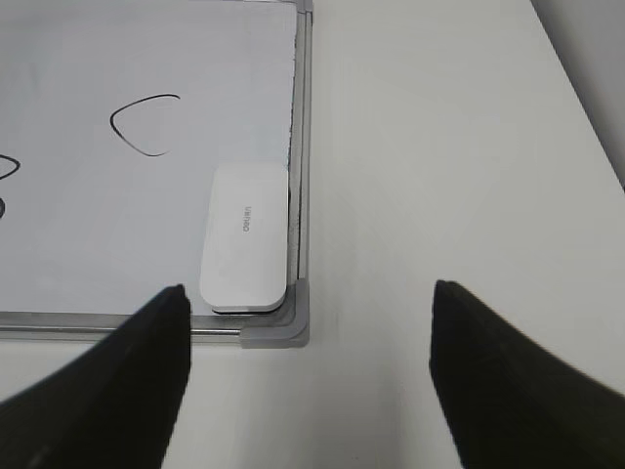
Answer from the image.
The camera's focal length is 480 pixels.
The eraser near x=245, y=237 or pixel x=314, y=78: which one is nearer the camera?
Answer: The eraser near x=245, y=237
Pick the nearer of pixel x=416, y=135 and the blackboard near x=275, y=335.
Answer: The blackboard near x=275, y=335
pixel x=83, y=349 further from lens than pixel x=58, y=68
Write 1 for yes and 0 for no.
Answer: 0
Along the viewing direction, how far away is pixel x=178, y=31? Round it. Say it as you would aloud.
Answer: Fifty-six centimetres
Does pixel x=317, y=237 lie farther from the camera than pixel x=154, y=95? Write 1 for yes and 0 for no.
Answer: 0
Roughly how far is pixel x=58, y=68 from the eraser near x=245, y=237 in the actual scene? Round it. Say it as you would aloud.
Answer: Thirty-one centimetres
